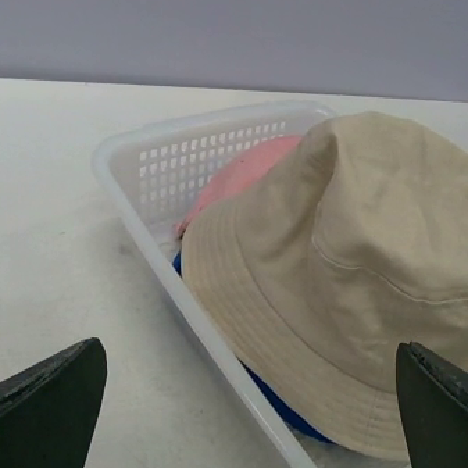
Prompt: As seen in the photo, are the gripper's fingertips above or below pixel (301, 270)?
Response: below

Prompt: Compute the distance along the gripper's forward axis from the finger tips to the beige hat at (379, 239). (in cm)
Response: 11.4 cm

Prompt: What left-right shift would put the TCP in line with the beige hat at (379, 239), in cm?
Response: 5.8 cm right

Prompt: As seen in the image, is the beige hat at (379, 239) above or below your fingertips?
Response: above

